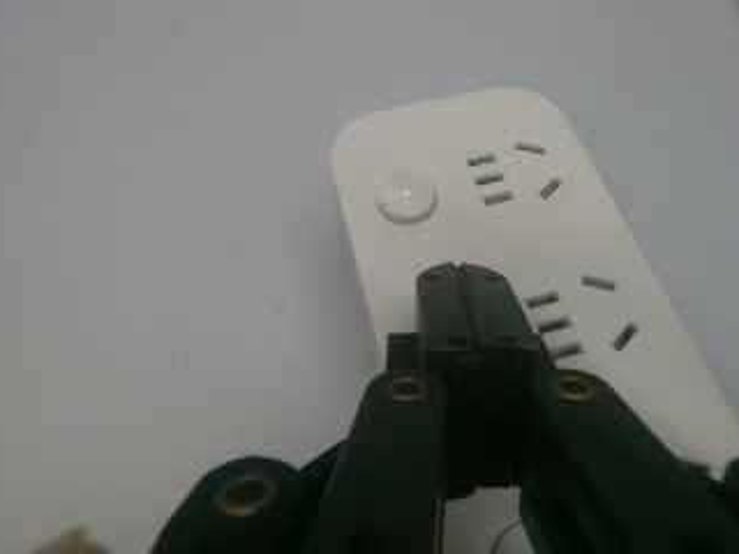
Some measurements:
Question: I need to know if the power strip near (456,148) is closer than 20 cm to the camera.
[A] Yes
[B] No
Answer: [A]

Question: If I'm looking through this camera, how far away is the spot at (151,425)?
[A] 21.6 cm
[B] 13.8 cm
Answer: [B]

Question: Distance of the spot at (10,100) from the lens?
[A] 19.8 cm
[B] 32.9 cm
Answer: [A]

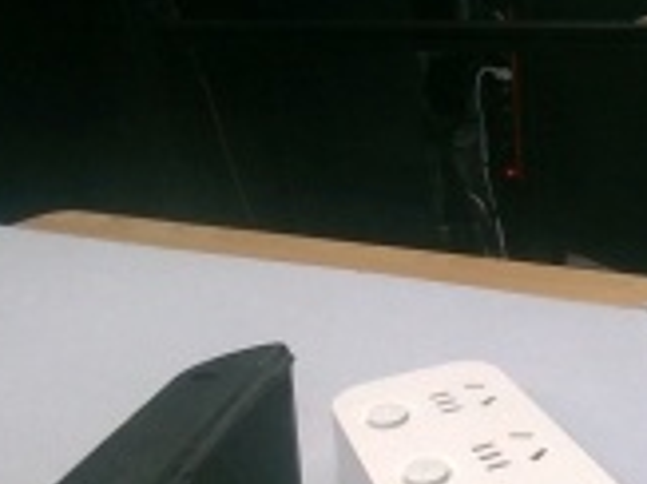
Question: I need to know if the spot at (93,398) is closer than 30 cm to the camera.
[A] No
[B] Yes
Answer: [A]

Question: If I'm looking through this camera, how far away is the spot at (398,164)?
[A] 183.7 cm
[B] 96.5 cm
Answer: [A]

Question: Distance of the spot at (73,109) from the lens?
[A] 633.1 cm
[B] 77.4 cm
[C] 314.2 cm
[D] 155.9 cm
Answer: [D]

